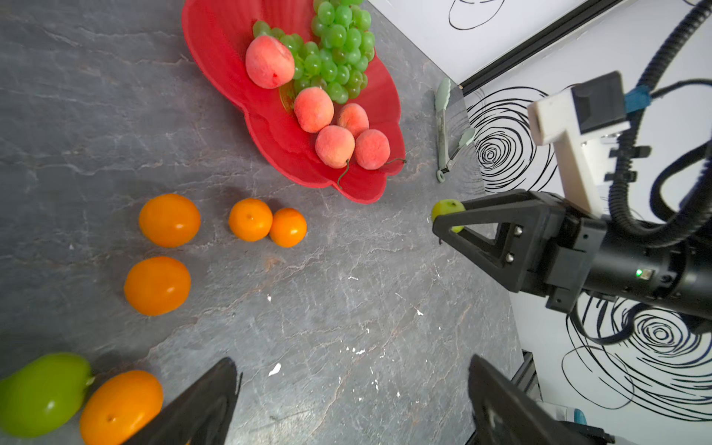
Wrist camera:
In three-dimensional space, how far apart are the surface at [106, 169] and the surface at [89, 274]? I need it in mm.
62
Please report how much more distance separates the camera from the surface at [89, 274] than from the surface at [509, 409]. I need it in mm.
75
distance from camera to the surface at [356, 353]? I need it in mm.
266
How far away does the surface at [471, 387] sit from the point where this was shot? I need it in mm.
92
